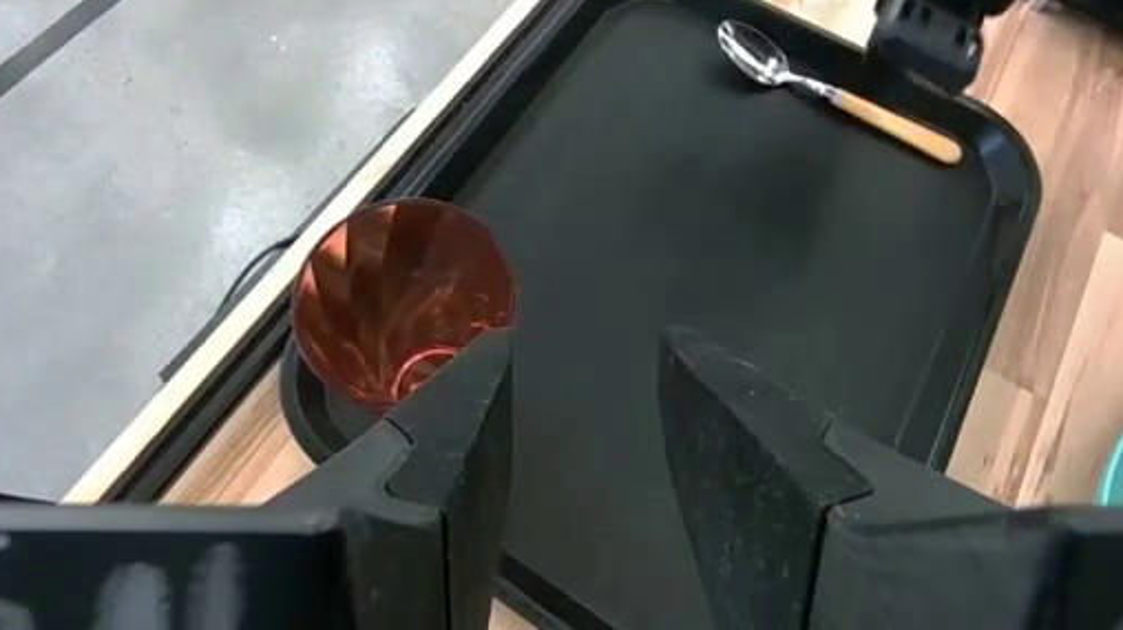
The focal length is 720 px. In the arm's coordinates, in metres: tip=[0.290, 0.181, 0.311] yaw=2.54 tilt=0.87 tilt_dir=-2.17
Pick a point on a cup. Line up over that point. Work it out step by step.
Cup: pixel (405, 297)
Going straight down, the gripper lands at: (551, 568)
Error right in the image ≈ -0.071 m
Error up in the image ≈ 0.110 m
Image right, in the arm's axes = (cos(yaw), sin(yaw)) = (cos(2.54), sin(2.54)) = (-0.824, 0.566)
Image up, in the arm's axes = (-sin(yaw), cos(yaw)) = (-0.566, -0.824)
Move = error right · image right + error up · image up = -0.071 · (-0.824, 0.566) + 0.110 · (-0.566, -0.824) = (-0.004, -0.131) m
Goal = tip + move = (0.290, 0.181) + (-0.004, -0.131) = (0.286, 0.050) m
Length of the move = √((-0.004)² + (-0.131)²) = 0.131 m
Already lined up (within 0.02 m)? 0.131 ≥ 0.02, so no
